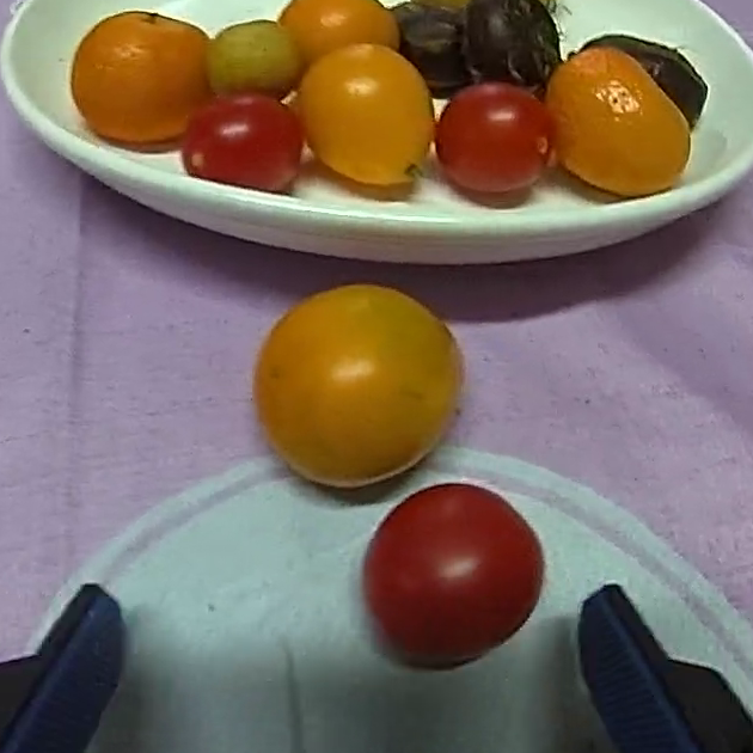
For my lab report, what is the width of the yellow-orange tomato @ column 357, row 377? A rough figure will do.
38mm
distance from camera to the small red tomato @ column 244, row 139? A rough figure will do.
166mm
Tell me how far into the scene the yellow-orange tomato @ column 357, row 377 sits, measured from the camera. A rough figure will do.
125mm
